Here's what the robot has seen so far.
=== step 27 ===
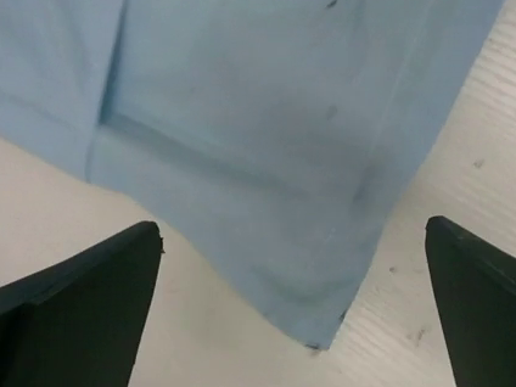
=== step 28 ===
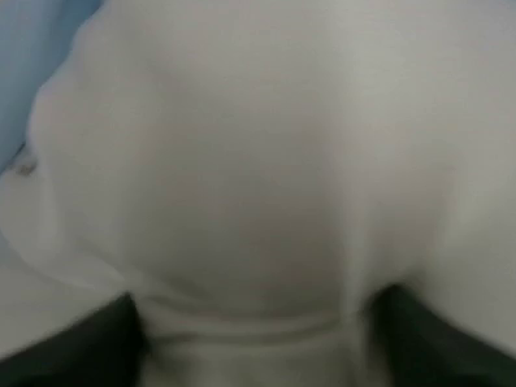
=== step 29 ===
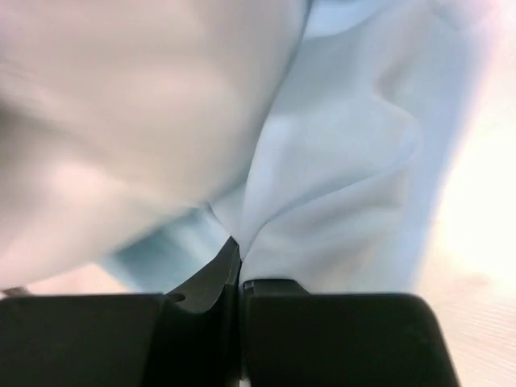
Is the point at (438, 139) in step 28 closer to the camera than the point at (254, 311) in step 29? No.
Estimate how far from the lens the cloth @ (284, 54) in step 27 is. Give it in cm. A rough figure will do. 23
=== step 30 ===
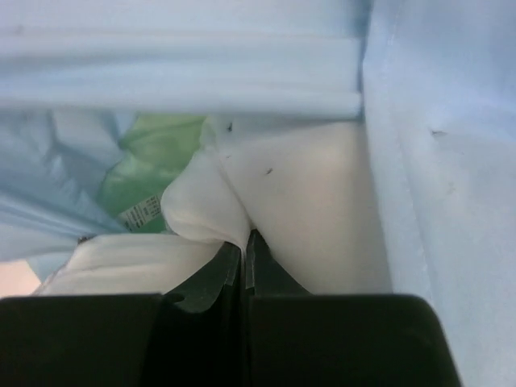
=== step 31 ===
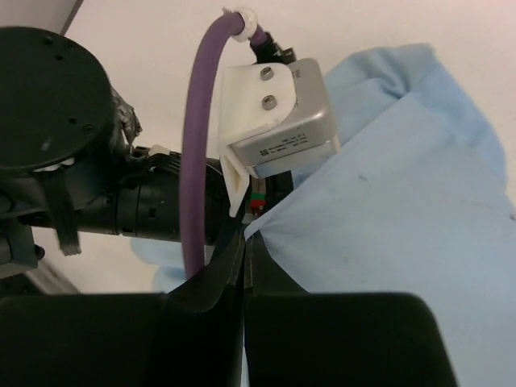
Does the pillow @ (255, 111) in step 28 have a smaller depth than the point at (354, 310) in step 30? No.
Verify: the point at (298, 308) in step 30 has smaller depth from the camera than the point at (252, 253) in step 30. Yes.
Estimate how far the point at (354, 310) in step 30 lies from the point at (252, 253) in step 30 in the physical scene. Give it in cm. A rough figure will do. 8
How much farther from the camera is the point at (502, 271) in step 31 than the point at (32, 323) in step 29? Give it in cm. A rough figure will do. 26
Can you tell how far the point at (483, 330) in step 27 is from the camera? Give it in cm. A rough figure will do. 10
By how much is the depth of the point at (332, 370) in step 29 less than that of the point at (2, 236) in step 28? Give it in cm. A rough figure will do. 12
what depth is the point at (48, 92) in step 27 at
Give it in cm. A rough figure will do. 28
